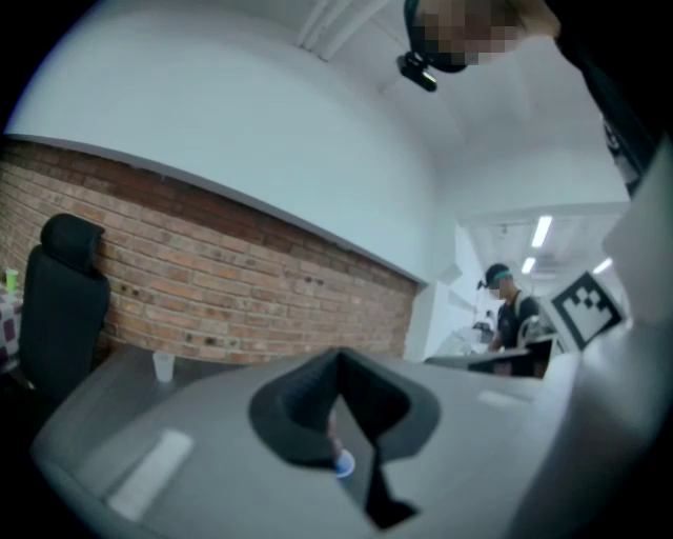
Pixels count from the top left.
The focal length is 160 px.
Prompt: I need to know: is point (x=431, y=304) over 200 centimetres from the camera?
Response: no

Prompt: So how far away from us is point (x=402, y=275) in this picture?
Response: 123 centimetres

Prompt: Seen from the camera, which is farther off, point (x=225, y=305) or point (x=472, y=244)?
Response: point (x=472, y=244)

Prompt: Along the viewing direction, how far away is point (x=270, y=143)?
Response: 51 centimetres

